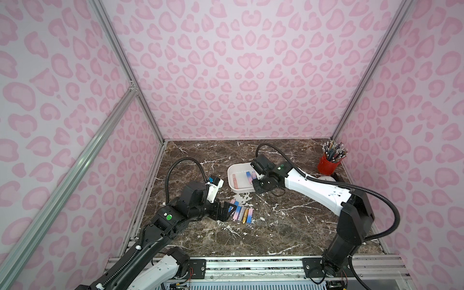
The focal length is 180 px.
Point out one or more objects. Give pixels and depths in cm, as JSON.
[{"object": "bundle of pencils", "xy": [335, 152], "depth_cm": 92.6}, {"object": "aluminium base rail", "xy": [248, 270], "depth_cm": 75.9}]
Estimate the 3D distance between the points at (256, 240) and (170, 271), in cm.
38.4
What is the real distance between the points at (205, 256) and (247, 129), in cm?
77.7
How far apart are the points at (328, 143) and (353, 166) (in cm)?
26.3
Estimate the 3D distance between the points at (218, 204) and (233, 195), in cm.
36.3
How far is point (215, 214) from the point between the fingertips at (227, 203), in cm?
10.7
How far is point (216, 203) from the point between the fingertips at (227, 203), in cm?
11.0
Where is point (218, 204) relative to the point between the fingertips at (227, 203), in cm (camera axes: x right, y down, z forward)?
-2.4, -2.7, -10.7
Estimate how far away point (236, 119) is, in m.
1.157
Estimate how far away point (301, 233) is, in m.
0.846
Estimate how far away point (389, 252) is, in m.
0.832
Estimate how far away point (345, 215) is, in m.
0.441
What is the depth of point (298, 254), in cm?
79.4
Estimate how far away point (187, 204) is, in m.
0.532
